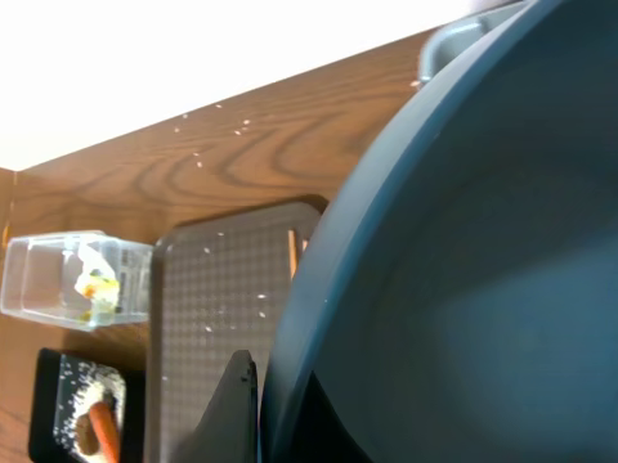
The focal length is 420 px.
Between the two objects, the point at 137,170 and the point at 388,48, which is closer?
the point at 388,48

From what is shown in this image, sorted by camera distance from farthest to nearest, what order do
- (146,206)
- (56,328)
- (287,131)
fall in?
(56,328), (146,206), (287,131)

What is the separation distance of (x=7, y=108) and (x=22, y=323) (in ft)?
1.53

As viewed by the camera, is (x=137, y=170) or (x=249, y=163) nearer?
(x=249, y=163)

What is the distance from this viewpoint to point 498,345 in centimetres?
14.9

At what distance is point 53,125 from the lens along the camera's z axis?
0.68 meters

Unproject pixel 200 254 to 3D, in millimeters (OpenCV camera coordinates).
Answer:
(-147, 30, 554)

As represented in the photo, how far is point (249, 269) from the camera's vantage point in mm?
505

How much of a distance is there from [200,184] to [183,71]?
15.4 centimetres

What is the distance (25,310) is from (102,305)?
0.735 feet

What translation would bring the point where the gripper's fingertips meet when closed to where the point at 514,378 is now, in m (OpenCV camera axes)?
(0.080, 0.017, 0.058)

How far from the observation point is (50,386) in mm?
703

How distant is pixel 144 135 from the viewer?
0.67 m

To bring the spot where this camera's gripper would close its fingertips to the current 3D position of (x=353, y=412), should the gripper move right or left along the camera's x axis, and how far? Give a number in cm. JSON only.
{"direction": "right", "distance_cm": 2.2}

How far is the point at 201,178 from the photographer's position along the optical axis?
57.9 centimetres

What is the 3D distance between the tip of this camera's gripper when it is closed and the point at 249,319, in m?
0.41

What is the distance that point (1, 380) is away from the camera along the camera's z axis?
2.828 feet

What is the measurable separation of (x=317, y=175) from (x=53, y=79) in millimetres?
378

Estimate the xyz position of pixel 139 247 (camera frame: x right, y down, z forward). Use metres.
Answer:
(-0.244, 0.023, 0.583)

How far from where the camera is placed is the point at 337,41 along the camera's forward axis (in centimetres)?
43.7

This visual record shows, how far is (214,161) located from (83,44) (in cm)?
20.9

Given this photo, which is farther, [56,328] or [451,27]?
[56,328]

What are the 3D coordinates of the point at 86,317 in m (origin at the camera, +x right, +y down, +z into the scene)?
(-0.297, 0.115, 0.532)

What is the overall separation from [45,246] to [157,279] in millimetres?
286

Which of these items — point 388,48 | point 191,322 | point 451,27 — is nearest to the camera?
point 451,27

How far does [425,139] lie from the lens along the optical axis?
7.0 centimetres

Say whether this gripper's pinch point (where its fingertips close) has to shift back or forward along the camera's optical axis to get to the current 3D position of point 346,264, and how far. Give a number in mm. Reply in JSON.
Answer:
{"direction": "back", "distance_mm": 25}
